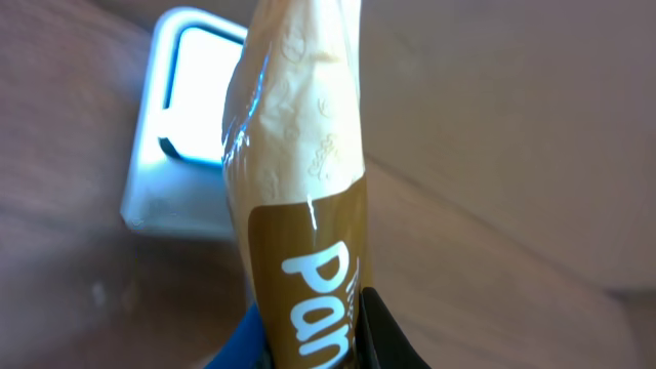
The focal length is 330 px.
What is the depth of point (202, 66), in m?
0.190
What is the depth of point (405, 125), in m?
0.339
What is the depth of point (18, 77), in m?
0.207
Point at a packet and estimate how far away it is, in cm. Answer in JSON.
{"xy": [292, 141], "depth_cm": 6.3}
